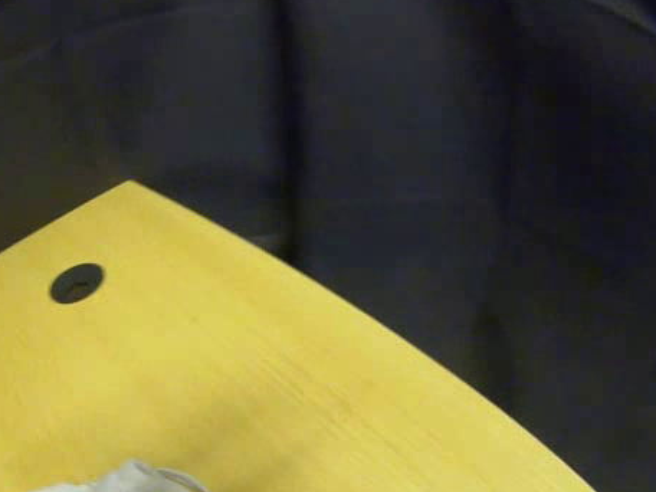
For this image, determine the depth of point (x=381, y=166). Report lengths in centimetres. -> 56.0
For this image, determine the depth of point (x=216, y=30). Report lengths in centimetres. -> 45.8
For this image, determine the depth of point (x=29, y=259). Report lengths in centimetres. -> 38.5
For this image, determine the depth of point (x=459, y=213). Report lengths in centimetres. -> 55.4
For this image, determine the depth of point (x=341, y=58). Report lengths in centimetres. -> 51.0
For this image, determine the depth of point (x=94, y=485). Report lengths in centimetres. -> 18.1
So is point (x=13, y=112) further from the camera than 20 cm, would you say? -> yep
